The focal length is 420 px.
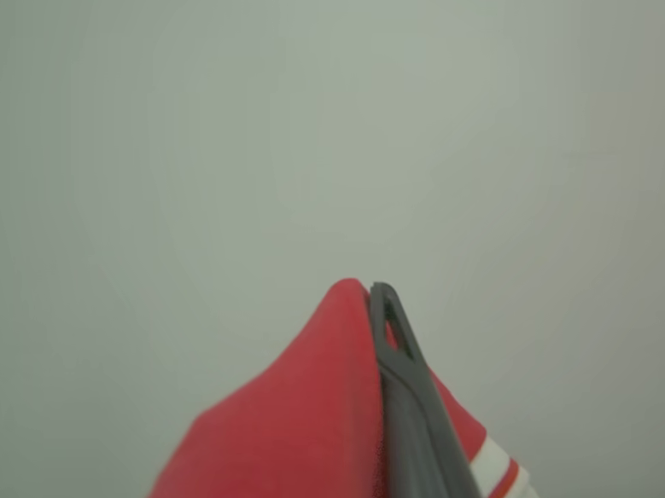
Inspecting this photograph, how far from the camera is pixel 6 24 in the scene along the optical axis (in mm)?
693

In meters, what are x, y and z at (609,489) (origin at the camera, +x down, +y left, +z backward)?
(0.367, -0.421, -0.571)

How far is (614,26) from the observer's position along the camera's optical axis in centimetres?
59.2

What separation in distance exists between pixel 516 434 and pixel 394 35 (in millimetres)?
629

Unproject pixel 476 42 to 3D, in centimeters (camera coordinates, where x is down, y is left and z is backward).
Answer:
(-30.8, -21.4, -61.4)

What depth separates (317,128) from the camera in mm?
643

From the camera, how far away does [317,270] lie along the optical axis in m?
0.64

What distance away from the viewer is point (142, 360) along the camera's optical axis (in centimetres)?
66.0

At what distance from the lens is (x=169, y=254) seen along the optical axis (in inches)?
26.15

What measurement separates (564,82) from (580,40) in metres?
0.07

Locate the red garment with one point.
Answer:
(286, 431)

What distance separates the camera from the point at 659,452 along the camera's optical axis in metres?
0.56

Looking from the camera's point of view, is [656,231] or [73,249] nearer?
[656,231]

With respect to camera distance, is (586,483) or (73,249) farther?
(73,249)

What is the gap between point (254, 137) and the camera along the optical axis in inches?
25.75

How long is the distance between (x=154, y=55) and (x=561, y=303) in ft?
2.38

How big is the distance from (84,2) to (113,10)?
0.159 feet
